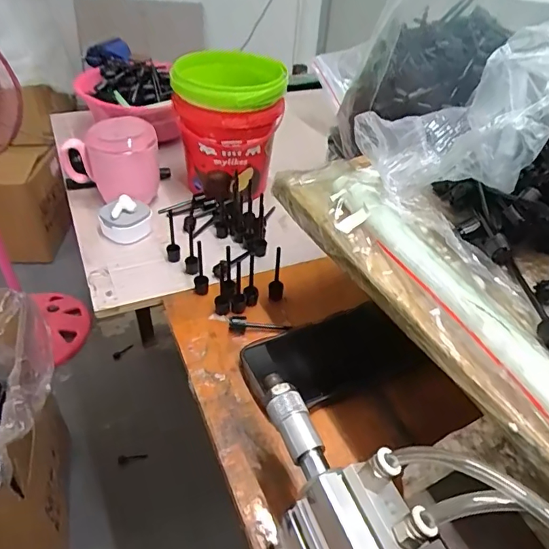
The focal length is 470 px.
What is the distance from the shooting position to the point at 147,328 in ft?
4.05

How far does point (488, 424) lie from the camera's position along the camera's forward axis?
12.56 inches

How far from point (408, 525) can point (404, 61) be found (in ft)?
1.28

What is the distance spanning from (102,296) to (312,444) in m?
0.28

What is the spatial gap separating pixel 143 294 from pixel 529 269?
0.34 metres

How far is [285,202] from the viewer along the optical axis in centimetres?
39.0

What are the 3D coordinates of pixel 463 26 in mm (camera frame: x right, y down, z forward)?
(196, -258, 484)

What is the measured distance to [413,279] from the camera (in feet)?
0.98

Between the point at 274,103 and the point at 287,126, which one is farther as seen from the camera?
the point at 287,126

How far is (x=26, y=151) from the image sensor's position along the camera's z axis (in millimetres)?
1507

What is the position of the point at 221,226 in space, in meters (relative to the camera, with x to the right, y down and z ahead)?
(-0.064, -0.057, 0.556)

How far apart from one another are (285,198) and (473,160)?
0.15m

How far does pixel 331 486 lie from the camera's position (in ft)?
0.81

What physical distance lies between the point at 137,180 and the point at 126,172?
0.67 inches

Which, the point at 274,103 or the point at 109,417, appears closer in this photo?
the point at 274,103

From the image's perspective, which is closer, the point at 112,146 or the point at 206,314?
the point at 206,314

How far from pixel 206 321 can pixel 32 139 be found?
129.3 cm

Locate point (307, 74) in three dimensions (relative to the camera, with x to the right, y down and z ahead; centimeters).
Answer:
(7.2, -43.6, 101.9)

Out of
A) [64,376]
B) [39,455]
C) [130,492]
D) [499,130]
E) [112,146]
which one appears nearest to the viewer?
[499,130]

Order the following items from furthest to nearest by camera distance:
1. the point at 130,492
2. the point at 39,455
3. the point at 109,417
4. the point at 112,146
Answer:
the point at 109,417 → the point at 130,492 → the point at 39,455 → the point at 112,146

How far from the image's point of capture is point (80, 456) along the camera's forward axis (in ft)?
3.39

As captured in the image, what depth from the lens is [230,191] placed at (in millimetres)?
580

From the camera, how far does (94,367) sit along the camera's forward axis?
4.150 feet
